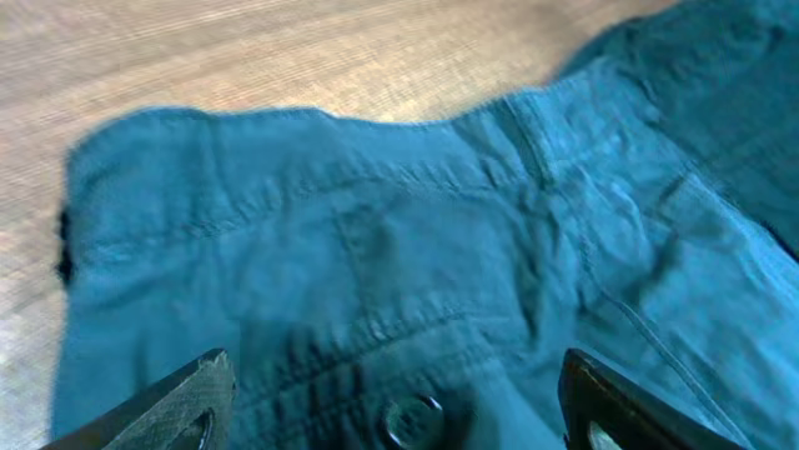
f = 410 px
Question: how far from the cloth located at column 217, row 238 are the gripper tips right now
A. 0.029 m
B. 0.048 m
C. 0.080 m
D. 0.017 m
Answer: C

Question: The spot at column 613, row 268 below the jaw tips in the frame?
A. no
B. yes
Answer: A

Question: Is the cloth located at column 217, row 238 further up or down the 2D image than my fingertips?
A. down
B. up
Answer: B

